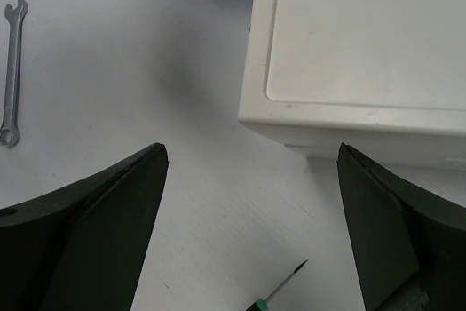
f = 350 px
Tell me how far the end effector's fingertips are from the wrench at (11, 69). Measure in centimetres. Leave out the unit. 39.4
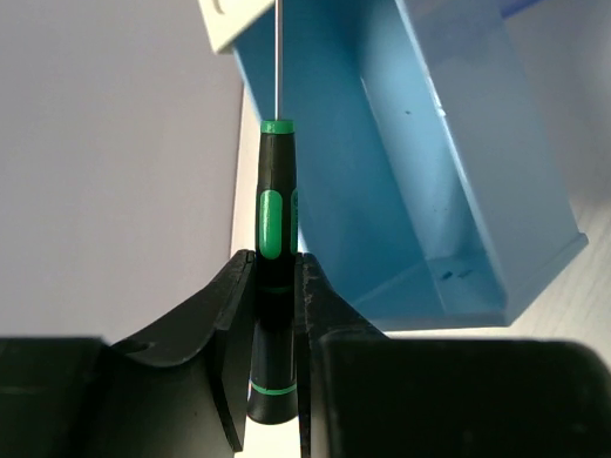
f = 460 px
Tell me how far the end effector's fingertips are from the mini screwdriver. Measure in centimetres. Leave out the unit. 2.0
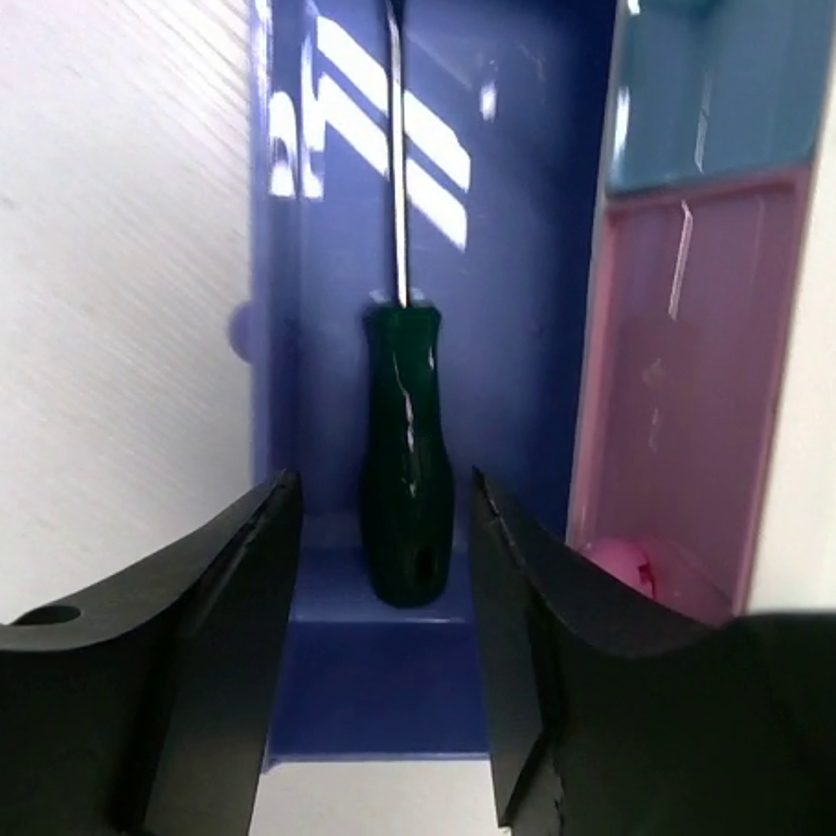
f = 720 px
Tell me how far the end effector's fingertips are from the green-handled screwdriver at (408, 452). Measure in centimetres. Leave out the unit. 8.3
